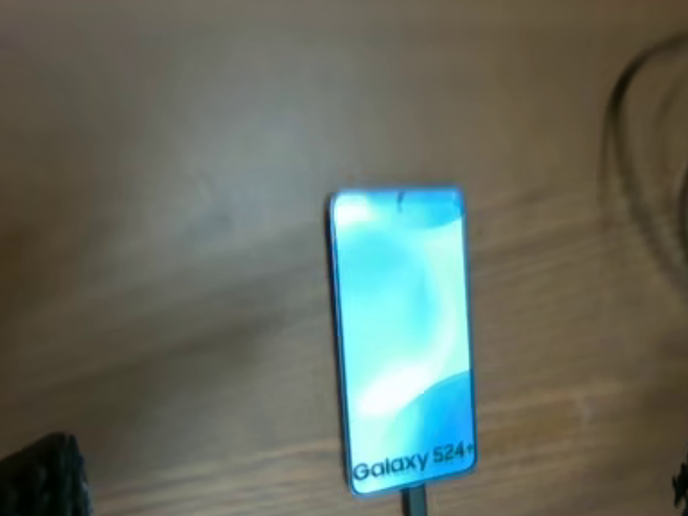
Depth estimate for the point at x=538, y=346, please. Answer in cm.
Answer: ~34.3 cm.
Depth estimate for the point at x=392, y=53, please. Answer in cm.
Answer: ~30.6 cm.
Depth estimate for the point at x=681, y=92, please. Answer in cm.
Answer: ~36.8 cm.
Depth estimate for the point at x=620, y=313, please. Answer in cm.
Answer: ~36.1 cm.
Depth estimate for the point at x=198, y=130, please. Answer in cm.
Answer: ~27.8 cm.
